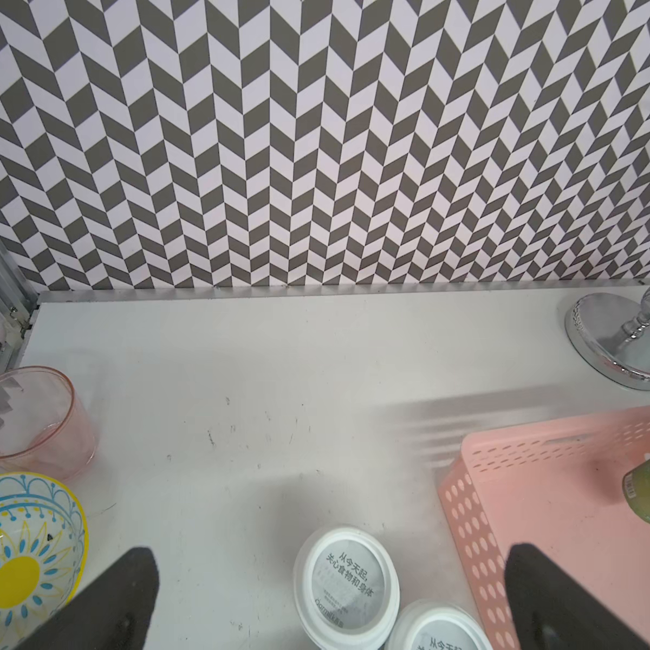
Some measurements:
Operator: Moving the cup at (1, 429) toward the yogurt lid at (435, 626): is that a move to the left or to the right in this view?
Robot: right
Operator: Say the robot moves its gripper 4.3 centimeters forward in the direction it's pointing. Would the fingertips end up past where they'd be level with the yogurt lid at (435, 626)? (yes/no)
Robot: no
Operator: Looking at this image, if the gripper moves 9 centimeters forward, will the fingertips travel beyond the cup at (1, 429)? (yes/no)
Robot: no
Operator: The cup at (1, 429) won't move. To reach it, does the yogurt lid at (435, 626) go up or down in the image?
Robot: up
